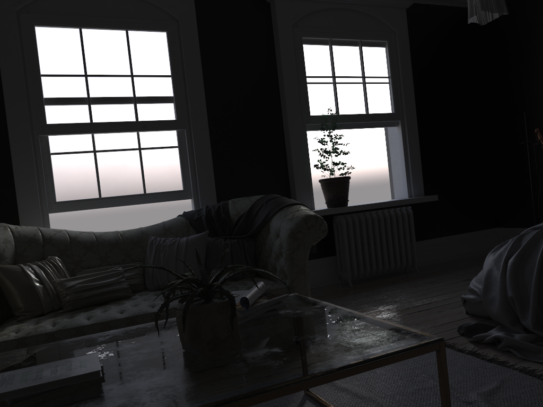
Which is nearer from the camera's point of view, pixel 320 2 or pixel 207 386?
pixel 207 386

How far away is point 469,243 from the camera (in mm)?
6506

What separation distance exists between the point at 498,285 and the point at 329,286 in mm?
2453

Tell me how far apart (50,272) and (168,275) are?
2.86ft

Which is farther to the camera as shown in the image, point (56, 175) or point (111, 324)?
point (56, 175)

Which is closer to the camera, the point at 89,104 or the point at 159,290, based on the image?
the point at 159,290

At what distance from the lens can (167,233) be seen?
420 centimetres

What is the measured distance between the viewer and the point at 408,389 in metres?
2.49

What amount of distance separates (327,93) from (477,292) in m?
3.04

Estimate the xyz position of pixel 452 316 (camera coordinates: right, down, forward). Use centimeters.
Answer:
(145, 83, 376)

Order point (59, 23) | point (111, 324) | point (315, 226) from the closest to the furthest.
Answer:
point (111, 324) → point (315, 226) → point (59, 23)

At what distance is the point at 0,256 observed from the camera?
3.43 meters

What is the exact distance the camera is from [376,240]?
5.47 metres

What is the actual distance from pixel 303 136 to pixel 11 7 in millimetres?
3076

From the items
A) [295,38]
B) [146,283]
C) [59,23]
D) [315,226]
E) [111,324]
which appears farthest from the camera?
[295,38]

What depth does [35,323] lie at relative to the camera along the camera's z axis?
3.13 meters

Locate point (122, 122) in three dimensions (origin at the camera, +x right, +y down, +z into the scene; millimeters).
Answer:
(-1458, -887, 4591)

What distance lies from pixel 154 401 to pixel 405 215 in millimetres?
4748

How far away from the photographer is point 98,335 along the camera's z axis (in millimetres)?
2108

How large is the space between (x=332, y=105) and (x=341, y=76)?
39cm

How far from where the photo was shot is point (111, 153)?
15.2ft

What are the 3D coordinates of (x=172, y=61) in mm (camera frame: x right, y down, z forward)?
(-1014, -1542, 4794)

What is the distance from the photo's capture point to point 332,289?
17.5 feet
